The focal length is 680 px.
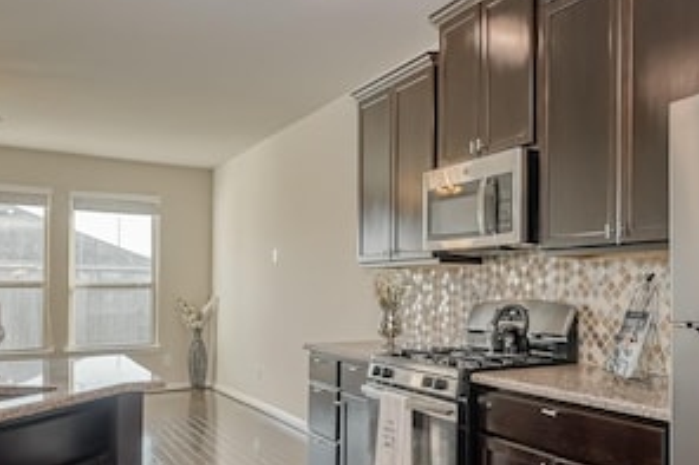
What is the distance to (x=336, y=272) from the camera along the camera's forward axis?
549 centimetres

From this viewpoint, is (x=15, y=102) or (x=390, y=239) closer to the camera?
(x=390, y=239)

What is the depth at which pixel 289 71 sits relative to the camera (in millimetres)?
4801

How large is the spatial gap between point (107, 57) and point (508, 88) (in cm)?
281

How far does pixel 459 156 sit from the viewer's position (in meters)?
3.39

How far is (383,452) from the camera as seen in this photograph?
3.10m

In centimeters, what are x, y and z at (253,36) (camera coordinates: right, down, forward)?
(-50, -110, 413)

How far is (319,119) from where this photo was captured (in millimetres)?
5892

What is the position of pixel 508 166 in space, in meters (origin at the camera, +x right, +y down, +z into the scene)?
(0.71, -0.29, 2.92)

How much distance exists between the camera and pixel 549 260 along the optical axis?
3262 mm

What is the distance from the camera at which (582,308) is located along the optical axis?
2988 mm

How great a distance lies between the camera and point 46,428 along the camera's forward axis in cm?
229

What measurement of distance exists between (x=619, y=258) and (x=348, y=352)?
1.65 meters

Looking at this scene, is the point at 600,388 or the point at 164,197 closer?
the point at 600,388

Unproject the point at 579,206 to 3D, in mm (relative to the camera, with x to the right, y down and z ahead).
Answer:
(908, -102, 2562)

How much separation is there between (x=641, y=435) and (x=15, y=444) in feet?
6.06

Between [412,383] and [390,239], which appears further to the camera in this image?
[390,239]

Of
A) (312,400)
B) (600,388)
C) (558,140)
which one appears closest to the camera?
(600,388)

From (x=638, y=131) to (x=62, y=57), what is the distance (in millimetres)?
3809

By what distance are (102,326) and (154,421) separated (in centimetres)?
213

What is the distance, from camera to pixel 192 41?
4284 mm

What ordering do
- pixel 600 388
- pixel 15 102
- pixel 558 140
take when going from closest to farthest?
1. pixel 600 388
2. pixel 558 140
3. pixel 15 102

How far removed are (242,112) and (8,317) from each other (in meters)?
3.77
